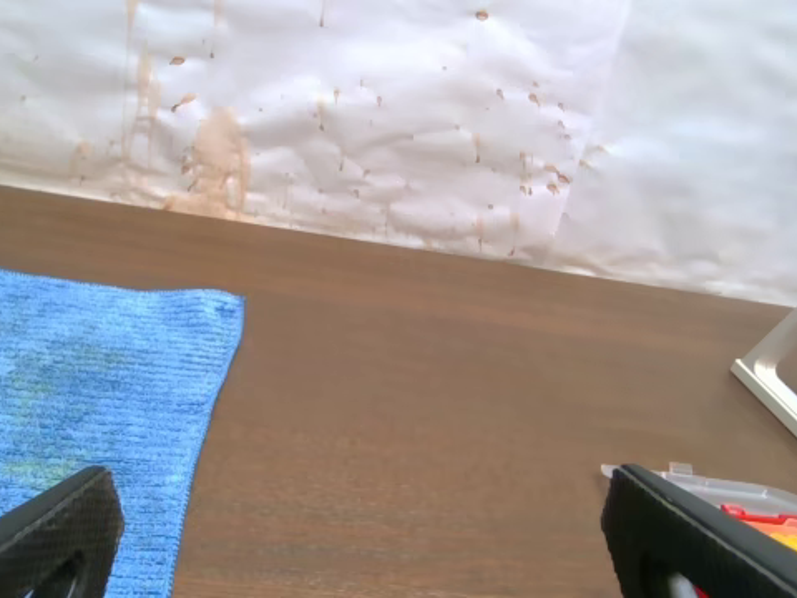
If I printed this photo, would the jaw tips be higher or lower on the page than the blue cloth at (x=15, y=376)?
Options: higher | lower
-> lower
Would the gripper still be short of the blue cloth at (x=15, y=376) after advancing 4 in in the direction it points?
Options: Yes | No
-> Yes
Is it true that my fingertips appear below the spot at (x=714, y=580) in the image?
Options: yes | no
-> no
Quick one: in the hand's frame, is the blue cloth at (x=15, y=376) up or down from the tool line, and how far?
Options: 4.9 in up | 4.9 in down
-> 4.9 in down
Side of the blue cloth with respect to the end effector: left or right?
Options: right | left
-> left
